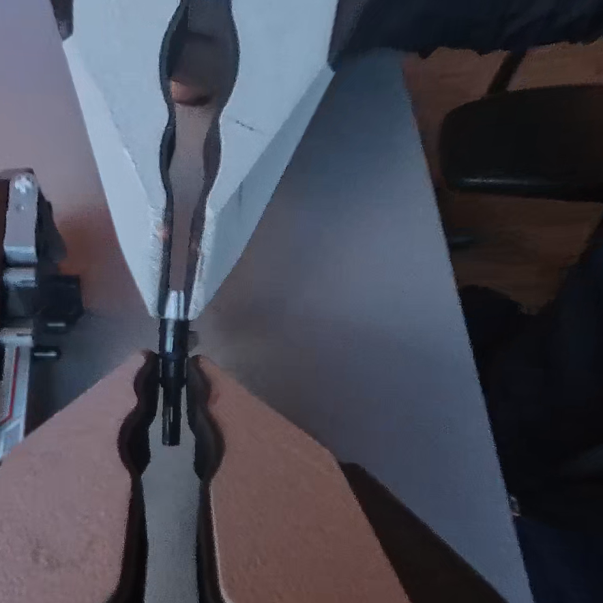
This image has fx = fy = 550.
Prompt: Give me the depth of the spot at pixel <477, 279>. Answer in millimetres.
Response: The z-distance from the camera to the spot at pixel <477, 279> is 1288 mm.

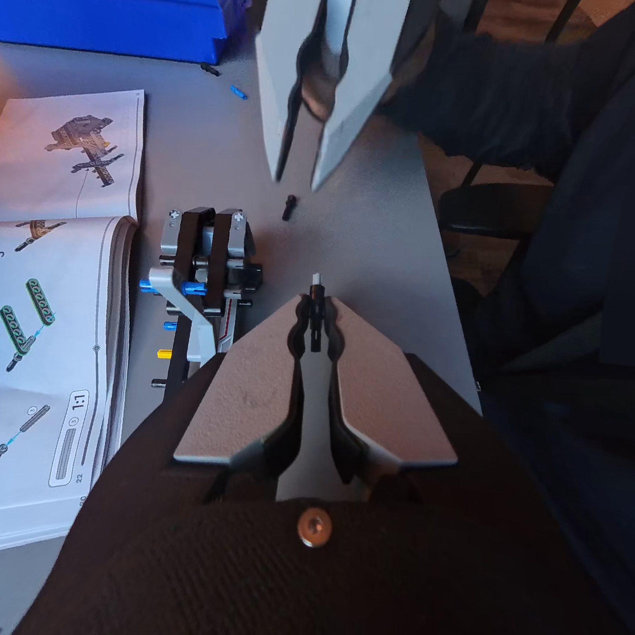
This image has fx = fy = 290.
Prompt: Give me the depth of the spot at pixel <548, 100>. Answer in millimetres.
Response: The z-distance from the camera to the spot at pixel <548, 100> is 257 mm.

